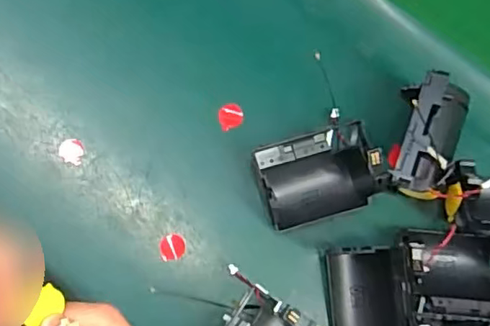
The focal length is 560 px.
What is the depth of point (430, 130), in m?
0.321
